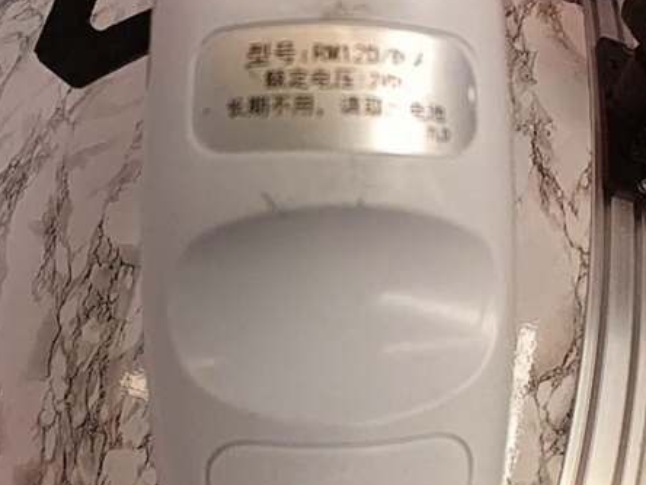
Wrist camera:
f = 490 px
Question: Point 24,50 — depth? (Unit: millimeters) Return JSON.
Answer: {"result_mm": 453}

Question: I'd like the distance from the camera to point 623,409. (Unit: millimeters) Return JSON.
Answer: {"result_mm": 277}

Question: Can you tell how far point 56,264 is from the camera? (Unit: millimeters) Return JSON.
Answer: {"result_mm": 337}

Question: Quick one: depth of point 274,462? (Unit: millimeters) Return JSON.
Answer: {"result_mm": 51}

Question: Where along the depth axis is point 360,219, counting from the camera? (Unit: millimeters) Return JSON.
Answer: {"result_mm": 52}

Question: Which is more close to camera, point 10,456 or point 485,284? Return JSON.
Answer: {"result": "point 485,284"}

